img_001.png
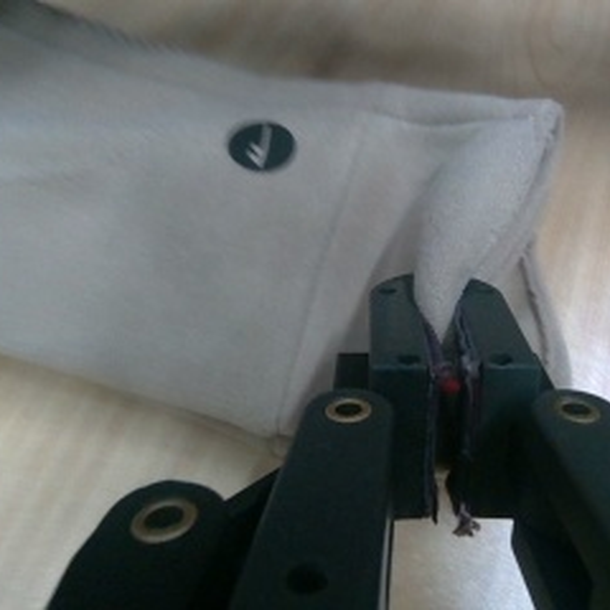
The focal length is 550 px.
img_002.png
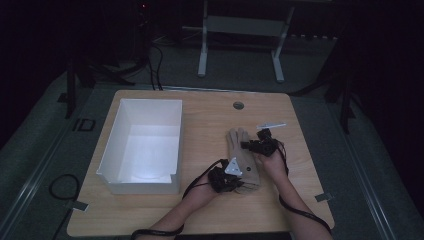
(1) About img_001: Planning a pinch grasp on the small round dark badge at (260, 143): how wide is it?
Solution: 0.7 inches
